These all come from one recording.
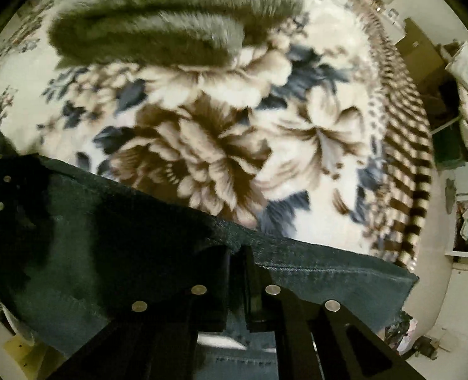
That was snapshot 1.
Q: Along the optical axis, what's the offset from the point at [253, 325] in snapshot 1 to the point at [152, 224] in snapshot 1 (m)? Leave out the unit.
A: 0.053
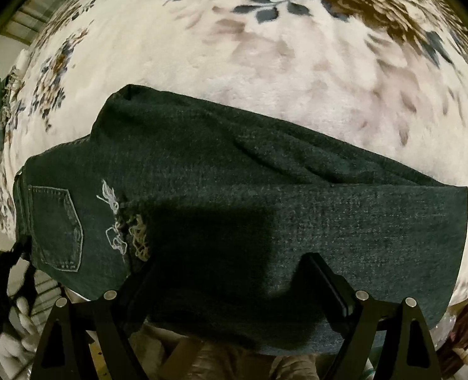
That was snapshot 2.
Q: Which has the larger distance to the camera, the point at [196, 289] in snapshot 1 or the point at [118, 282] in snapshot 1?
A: point at [118, 282] in snapshot 1
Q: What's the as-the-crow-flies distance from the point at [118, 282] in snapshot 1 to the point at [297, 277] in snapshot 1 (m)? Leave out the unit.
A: 0.132
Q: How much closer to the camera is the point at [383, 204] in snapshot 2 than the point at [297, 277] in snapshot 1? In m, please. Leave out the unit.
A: 0.025
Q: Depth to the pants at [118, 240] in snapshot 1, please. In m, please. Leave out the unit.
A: 0.111
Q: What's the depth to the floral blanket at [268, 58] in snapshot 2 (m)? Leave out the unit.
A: 0.114
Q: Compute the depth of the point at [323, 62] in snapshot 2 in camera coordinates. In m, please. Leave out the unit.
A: 0.107
